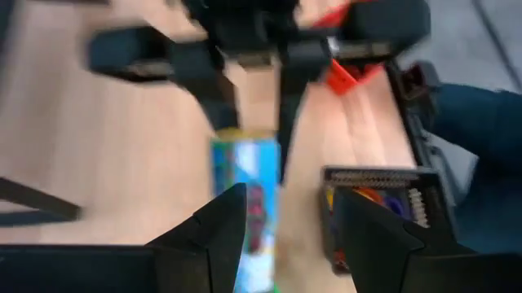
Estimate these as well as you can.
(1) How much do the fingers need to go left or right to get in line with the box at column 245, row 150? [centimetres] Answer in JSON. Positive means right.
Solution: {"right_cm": -1.9}
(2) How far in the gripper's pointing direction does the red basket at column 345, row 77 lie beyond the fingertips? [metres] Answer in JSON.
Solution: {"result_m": 0.295}
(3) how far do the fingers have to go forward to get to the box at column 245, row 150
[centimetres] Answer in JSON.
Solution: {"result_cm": 3.4}
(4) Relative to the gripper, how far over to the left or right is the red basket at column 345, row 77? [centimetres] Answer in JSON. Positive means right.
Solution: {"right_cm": 10.6}
